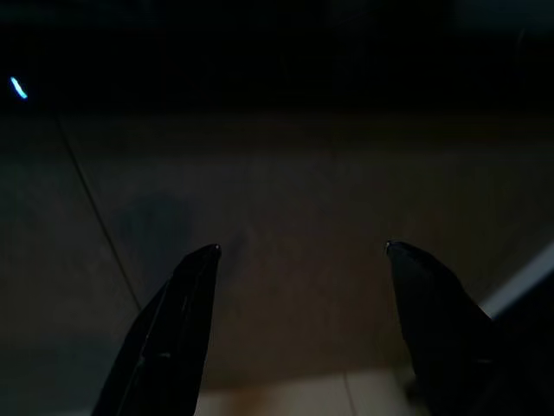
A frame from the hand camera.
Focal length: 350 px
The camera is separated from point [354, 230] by 397 mm.
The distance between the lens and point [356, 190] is 344 mm.
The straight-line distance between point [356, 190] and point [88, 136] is 235 mm.
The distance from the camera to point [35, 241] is 336 mm.
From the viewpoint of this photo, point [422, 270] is 90 mm away.
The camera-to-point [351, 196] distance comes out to 350 mm.
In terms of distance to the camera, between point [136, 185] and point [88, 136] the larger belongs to point [136, 185].
